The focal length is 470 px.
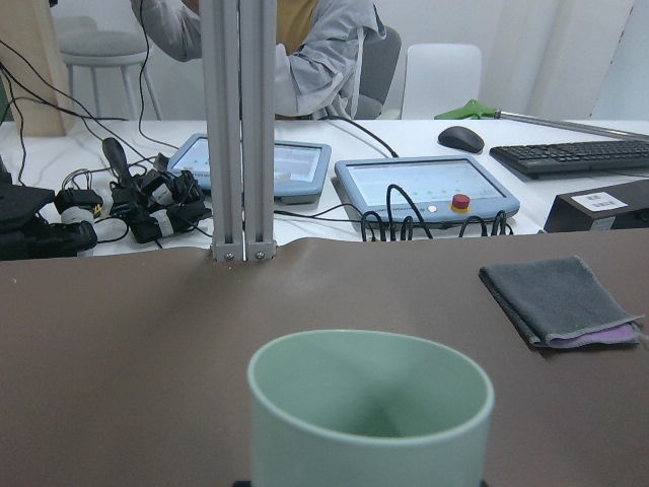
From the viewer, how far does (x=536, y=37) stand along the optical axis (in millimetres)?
2100

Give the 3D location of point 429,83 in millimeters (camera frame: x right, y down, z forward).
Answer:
(410, -638, 1852)

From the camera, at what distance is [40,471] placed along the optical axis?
318 mm

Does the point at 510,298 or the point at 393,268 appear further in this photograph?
the point at 393,268

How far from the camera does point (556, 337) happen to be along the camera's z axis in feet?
1.426

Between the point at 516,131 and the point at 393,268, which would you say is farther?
the point at 516,131

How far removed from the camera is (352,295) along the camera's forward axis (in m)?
0.489

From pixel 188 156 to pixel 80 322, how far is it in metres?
0.533

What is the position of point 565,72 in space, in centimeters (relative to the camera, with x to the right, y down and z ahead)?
(104.0, -75.2, 203.6)

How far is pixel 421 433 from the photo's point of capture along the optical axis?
0.563ft

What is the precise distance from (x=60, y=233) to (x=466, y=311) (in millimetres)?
498

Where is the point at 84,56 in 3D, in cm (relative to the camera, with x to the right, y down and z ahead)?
(-90.0, -71.2, 176.1)

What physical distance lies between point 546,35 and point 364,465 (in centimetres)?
242.9

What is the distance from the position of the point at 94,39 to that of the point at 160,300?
6.103 ft

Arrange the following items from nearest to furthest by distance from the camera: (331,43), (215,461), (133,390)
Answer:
(215,461) → (133,390) → (331,43)

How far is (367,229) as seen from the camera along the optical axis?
2.459 ft

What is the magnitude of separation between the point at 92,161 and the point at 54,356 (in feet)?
2.112

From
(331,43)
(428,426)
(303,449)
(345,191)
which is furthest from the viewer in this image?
(331,43)

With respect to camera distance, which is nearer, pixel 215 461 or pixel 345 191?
pixel 215 461

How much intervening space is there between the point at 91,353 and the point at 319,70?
909 mm

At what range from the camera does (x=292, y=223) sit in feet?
2.564

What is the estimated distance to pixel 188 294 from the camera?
474 millimetres

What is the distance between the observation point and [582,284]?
1.683 feet
